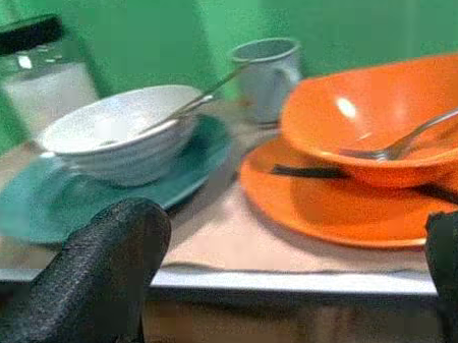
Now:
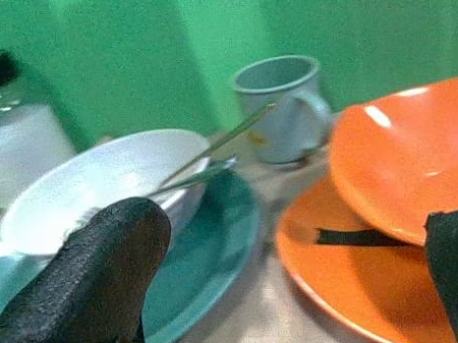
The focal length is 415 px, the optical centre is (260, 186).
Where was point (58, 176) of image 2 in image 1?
[86, 112]
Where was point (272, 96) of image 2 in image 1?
[257, 65]
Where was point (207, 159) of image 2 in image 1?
[199, 103]
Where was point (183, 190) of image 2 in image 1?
[174, 120]
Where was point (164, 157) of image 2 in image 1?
[169, 104]
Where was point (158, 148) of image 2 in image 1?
[165, 99]
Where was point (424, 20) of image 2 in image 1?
[391, 20]
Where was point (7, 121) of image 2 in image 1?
[50, 72]
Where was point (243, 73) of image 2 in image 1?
[241, 48]
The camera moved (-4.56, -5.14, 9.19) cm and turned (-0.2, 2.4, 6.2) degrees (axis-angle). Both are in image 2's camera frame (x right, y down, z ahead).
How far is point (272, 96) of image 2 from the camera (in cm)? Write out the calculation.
In image 1: (257, 65)
Lens distortion: small
Corrected for the turn = (257, 65) rotated by (0.2, -2.4, -6.2) degrees = (226, 65)
Shift in x = 226 - 272 = -46 px
Pixels from centre = 226 - 260 = -34 px
Depth = (focal length * move right - pixels from centre * move ahead) / shift = (415 * (-4.56) - (-34) * 9.19) / (-46) = (-1892.4 - (-312.46)) / (-46) = -1579.94 / (-46) = 34.3 cm
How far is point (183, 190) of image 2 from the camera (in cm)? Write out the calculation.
In image 1: (174, 120)
Lens distortion: small
Corrected for the turn = (174, 120) rotated by (0.2, -2.4, -6.2) degrees = (149, 129)
Shift in y = 129 - 190 = -61 px
Pixels from centre = 129 - 186 = -57 px
Depth = (focal length * move down - pixels from centre * move ahead) / shift = (415 * (-5.14) - (-57) * 9.19) / (-61) = (-2133.1 - (-523.83)) / (-61) = -1609.27 / (-61) = 26.4 cm
